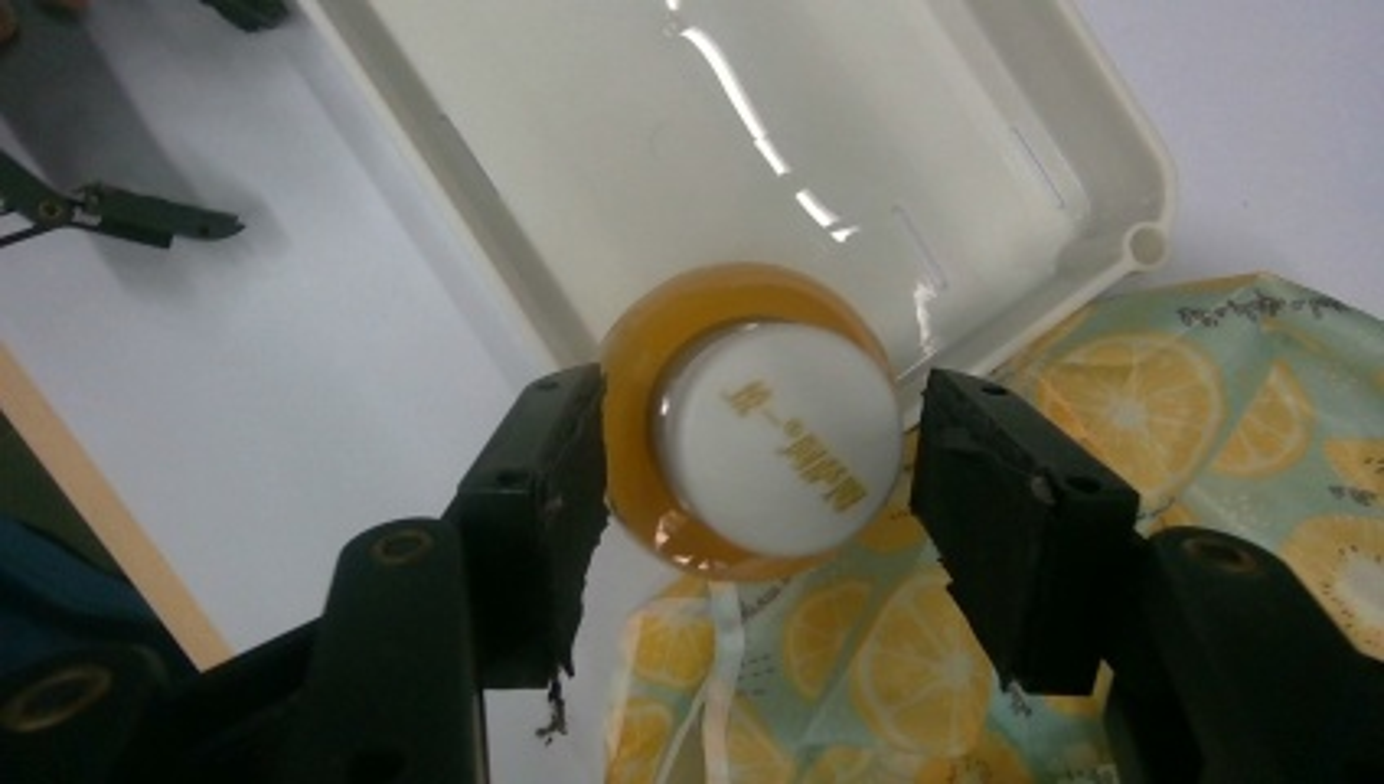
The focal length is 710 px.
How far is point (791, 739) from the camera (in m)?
0.179
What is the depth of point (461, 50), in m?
0.248
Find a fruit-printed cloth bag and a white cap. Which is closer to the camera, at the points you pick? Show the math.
Fruit-printed cloth bag: at (811, 677), depth ≈ 18.4 cm
White cap: at (781, 426), depth ≈ 10.1 cm
Depths: 10.1 < 18.4
Answer: white cap
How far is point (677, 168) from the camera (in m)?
0.253
